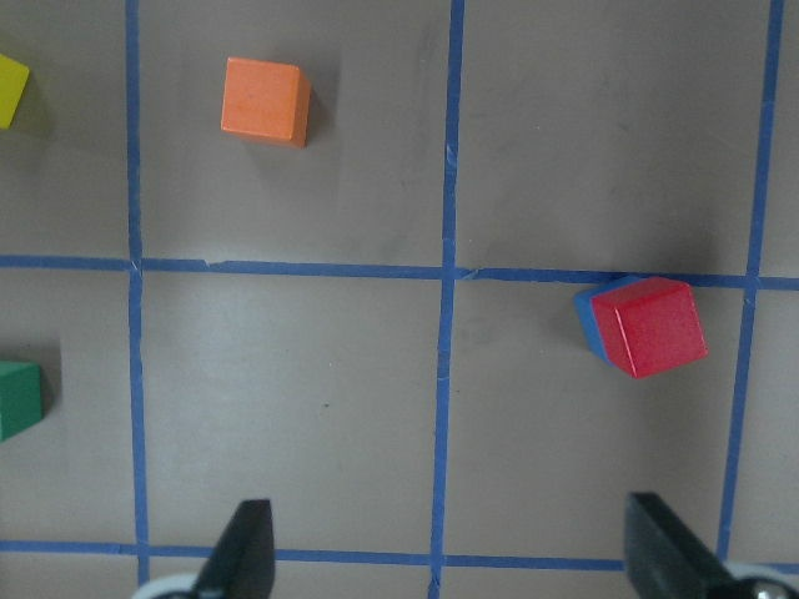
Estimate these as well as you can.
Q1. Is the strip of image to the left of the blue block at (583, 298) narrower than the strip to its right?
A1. No

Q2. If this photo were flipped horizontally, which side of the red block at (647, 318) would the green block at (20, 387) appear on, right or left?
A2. Right

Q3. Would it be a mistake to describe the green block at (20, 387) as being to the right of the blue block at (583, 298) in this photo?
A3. Yes

